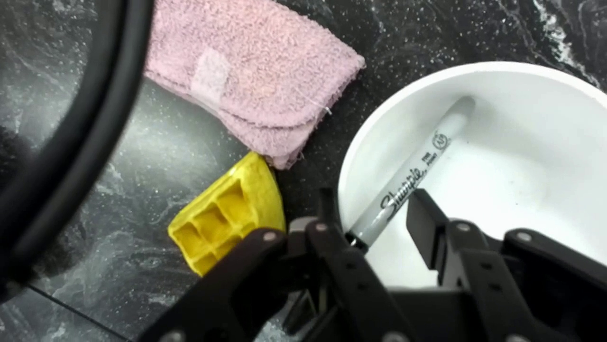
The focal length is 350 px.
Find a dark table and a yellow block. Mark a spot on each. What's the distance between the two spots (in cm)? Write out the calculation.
Dark table: at (413, 37), depth ≈ 18.1 cm
Yellow block: at (227, 216), depth ≈ 19.8 cm
Gap across the image ≈ 13.8 cm
Depth gap = 19.8 − 18.1 = 1.7 cm
Distance = √(gap across the image² + depth gap²) = √(13.8² + 1.7²) = 13.9 cm
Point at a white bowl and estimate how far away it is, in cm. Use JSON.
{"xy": [521, 166], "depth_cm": 17.5}
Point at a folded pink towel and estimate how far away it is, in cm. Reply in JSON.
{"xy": [255, 67], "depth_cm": 18.7}
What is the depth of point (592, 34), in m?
0.16
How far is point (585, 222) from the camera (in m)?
0.16
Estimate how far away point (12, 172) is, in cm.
30.4
